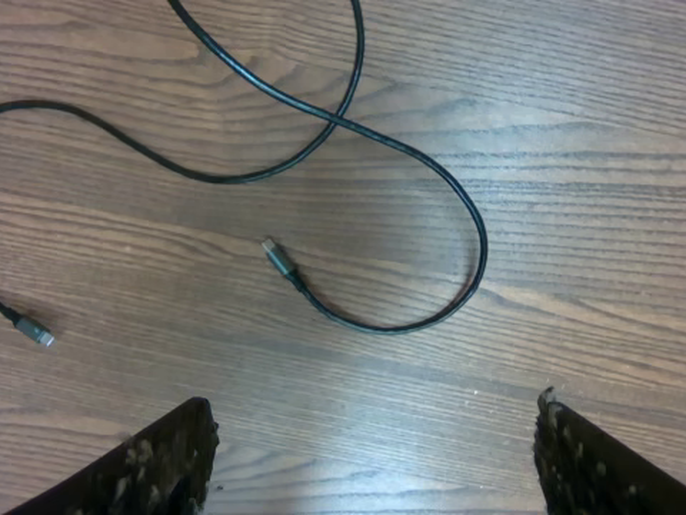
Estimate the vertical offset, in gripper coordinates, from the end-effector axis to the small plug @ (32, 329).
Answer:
The up/down offset of the small plug @ (32, 329) from the tool axis, in gripper coordinates, is 5 inches down.
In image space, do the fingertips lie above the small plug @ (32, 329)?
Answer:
No.
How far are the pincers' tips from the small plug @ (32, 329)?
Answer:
The Euclidean distance from the gripper fingertips to the small plug @ (32, 329) is 14 inches.
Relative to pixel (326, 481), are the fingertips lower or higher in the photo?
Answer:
In the photo, the fingertips appear higher than pixel (326, 481).
